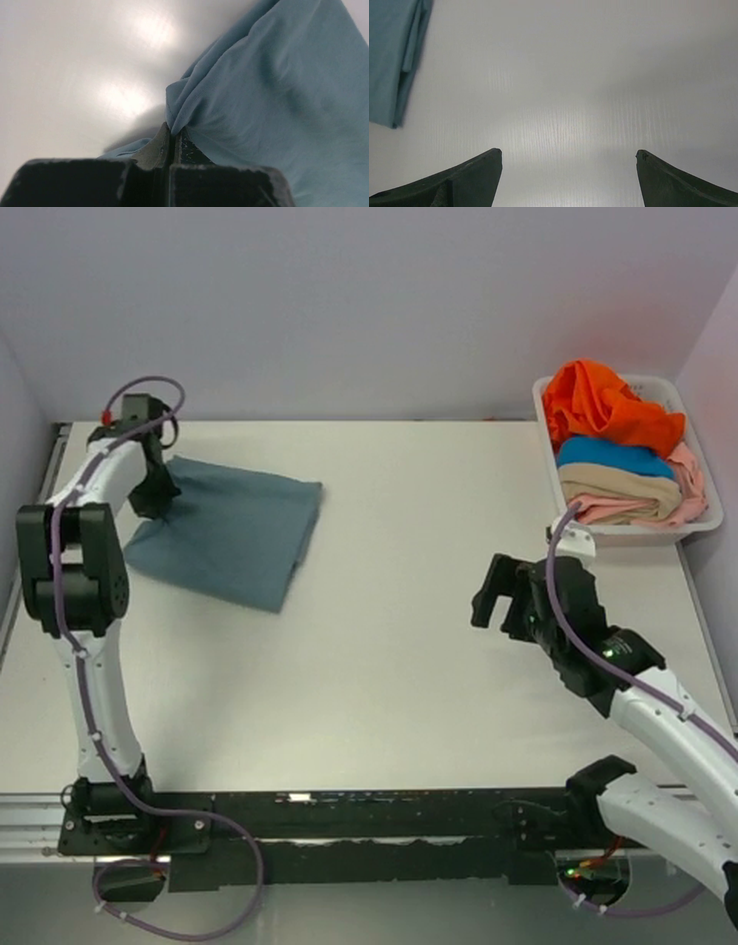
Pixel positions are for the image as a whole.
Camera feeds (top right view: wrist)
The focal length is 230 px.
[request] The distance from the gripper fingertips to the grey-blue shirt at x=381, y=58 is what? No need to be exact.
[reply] It measures 42 cm.
